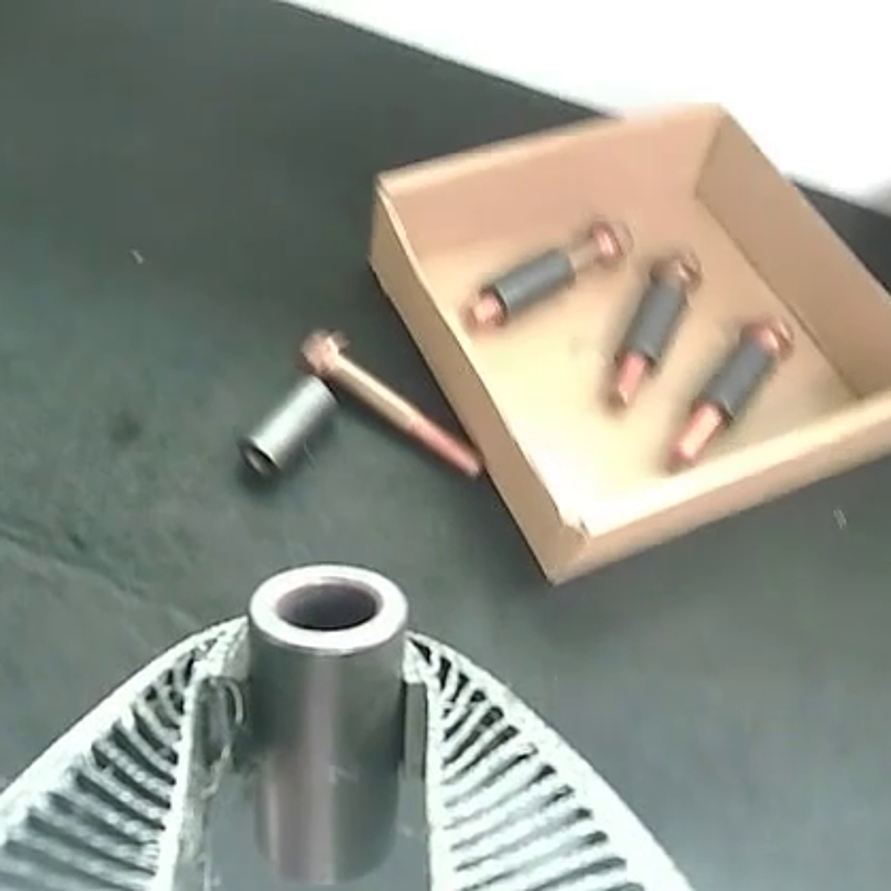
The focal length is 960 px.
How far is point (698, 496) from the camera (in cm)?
30.0
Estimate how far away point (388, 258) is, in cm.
35.6
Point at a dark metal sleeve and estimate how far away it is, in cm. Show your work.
Pixel: (324, 736)
Opposite edges: (327, 566), (327, 883)
Size in pixels = 883 - 566 = 317 px
Physical size: about 4.3 cm
Depth = focal length * physical size / size in pixels = 960 * 4.3 / 317 = 13.0 cm
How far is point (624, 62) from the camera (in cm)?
41.6
